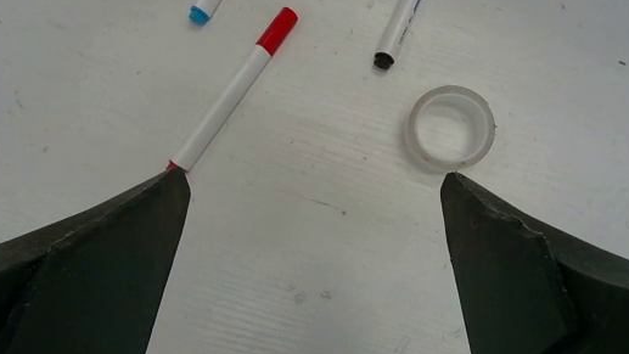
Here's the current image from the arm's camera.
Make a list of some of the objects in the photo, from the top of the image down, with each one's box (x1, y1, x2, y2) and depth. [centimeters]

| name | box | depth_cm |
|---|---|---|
| pink marker | [168, 7, 298, 172] | 29.4 |
| clear tape roll | [404, 85, 496, 173] | 28.3 |

